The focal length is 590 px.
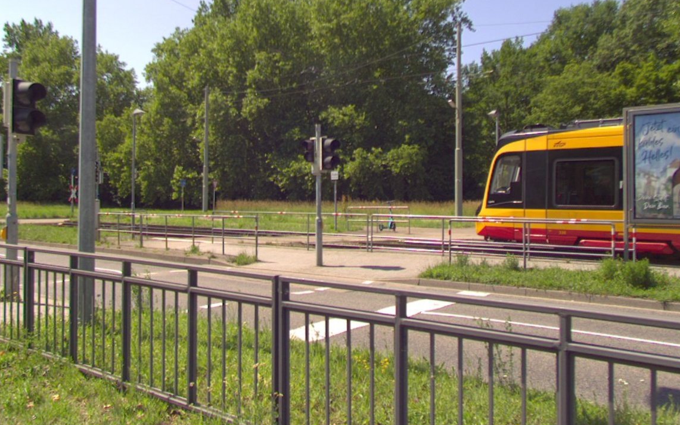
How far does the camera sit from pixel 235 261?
14.9 metres

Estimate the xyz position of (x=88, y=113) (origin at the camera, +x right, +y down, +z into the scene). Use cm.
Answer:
(-249, -95, 562)

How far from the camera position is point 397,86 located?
56851mm

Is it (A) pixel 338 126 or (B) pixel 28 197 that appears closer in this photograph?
(A) pixel 338 126

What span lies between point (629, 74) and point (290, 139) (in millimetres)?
27955

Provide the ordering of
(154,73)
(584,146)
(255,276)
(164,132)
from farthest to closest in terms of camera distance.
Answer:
(154,73)
(164,132)
(584,146)
(255,276)

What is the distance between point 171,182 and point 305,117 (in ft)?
48.7

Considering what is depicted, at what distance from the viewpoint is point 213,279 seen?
11.8 meters

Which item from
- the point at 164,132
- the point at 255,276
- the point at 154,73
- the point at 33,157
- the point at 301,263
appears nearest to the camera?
the point at 255,276

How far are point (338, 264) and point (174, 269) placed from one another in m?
3.91

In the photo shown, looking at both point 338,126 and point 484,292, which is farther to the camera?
point 338,126

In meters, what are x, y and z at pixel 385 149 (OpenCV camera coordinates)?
(3.98, -5.52, 54.55)

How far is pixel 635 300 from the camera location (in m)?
9.63

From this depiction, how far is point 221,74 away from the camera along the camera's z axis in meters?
56.0

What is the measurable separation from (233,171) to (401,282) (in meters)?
43.9

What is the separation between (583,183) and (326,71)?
39632 millimetres

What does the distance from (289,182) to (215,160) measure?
10.1 meters

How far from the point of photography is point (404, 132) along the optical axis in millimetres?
53138

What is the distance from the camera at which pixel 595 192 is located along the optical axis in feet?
53.4

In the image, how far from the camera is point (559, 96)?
52155 mm

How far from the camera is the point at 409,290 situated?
10.9m

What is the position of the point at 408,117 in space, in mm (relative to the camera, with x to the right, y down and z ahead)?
(5966, -8260, 53674)

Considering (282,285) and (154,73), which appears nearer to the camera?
(282,285)
